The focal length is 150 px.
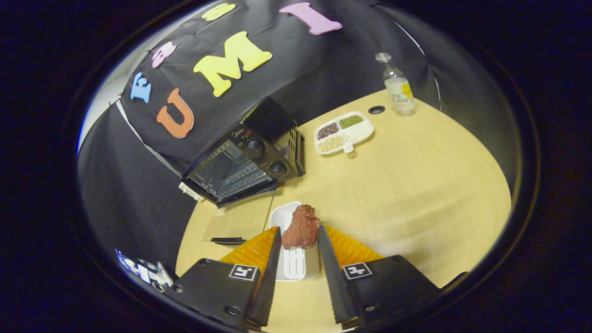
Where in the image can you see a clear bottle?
(398, 85)

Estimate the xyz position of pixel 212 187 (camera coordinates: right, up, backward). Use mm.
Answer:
(-302, -70, -442)

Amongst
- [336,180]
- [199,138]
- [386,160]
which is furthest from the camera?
[199,138]

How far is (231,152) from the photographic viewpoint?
0.561m

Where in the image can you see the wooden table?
(407,194)

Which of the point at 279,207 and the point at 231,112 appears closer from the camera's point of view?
the point at 279,207

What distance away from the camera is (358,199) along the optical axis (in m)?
0.237

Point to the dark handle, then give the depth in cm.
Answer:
(228, 240), 28.3 cm

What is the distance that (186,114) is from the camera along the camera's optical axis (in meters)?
0.587

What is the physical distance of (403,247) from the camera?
0.434ft

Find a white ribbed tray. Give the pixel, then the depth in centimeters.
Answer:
(292, 263), 17.7 centimeters

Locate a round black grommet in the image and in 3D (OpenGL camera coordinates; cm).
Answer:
(376,109), at (24.0, 21.3, -38.6)

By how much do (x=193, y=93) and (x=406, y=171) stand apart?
3.017ft

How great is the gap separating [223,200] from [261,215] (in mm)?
182

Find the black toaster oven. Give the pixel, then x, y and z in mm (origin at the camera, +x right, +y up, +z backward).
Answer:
(245, 162), at (-198, 29, -513)

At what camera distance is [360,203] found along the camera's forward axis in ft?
0.745

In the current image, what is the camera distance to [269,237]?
11.7cm

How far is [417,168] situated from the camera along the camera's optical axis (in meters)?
0.202

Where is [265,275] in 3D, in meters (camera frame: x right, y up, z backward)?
(-0.021, -0.073, -0.064)

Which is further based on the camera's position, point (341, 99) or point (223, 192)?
point (341, 99)

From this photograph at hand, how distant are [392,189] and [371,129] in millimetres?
184

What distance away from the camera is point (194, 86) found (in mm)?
487

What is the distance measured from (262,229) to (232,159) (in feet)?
1.278
